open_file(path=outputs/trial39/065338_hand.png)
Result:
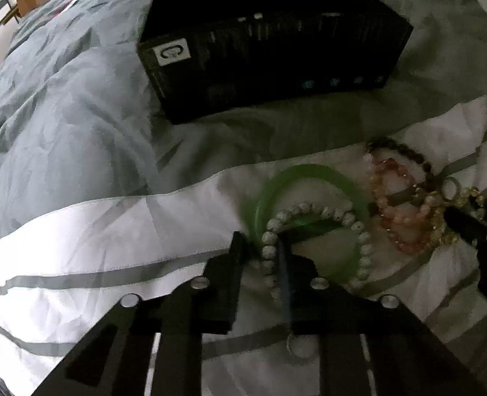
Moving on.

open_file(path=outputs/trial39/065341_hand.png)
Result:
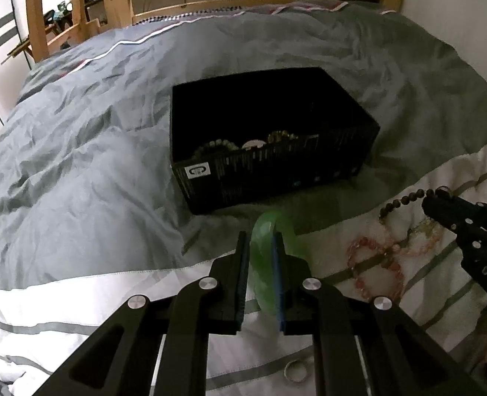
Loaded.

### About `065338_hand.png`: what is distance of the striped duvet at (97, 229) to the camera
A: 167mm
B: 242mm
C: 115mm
C

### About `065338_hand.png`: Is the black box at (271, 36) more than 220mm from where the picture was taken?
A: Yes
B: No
B

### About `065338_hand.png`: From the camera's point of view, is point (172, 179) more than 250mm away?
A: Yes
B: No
B

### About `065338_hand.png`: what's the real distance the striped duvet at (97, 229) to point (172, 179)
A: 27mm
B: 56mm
B

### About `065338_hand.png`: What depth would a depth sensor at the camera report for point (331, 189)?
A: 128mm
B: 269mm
A

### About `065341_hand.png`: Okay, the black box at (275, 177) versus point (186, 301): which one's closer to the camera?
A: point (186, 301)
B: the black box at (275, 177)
A

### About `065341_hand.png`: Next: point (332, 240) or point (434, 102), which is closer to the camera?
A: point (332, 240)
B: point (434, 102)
A

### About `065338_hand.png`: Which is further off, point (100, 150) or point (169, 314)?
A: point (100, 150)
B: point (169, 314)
A

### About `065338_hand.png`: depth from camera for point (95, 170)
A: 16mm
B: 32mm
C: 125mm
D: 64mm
C

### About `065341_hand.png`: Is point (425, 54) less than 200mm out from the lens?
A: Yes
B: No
B

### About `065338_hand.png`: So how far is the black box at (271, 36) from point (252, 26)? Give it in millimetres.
13mm.

